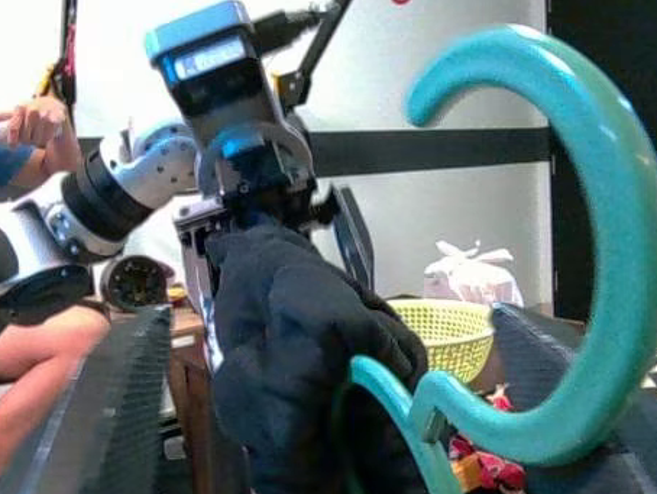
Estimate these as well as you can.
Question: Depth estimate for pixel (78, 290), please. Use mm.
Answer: 399

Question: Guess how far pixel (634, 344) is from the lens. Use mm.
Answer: 72

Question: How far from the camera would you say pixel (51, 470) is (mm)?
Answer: 64

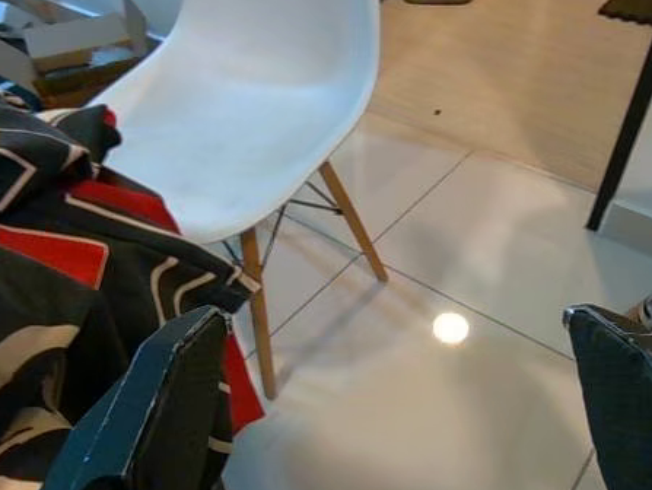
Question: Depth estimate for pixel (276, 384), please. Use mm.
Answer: 1018

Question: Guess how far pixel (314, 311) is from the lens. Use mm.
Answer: 1141

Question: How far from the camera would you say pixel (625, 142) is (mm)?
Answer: 1119

